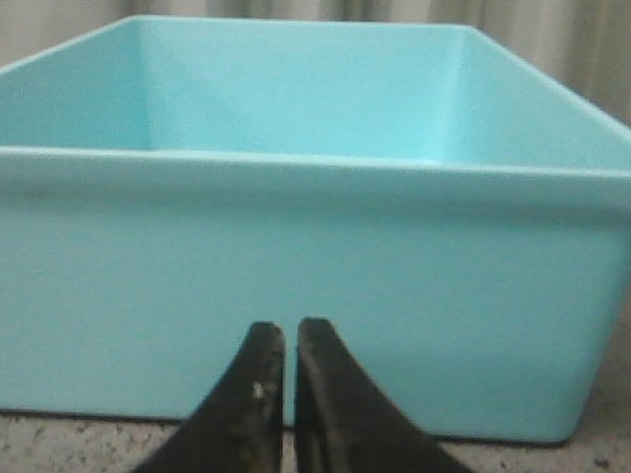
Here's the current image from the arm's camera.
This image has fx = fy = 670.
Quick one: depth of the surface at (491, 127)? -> 37.6 cm
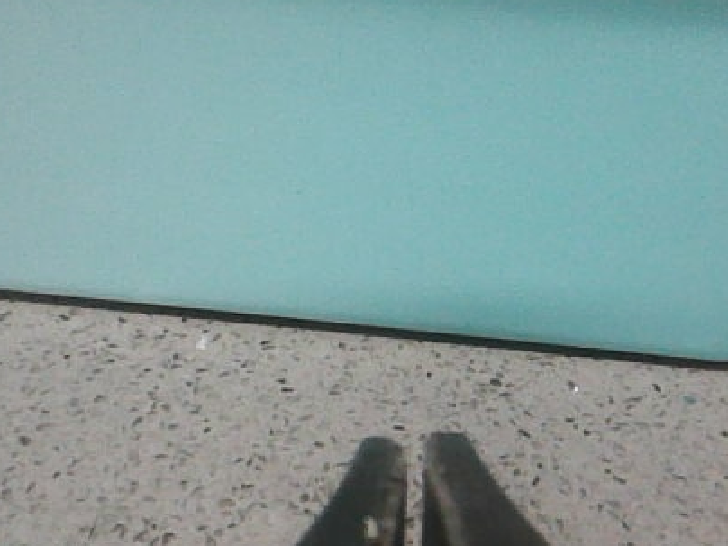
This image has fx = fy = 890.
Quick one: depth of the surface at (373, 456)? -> 10.4 cm
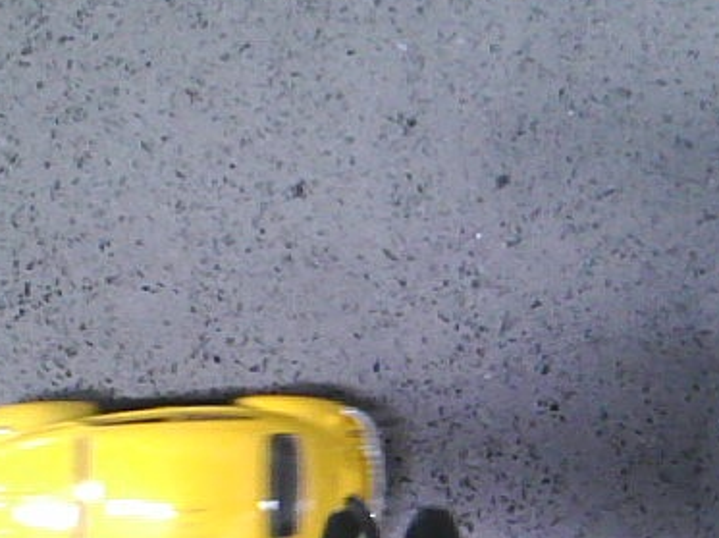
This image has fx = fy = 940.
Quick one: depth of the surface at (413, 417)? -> 26.6 cm
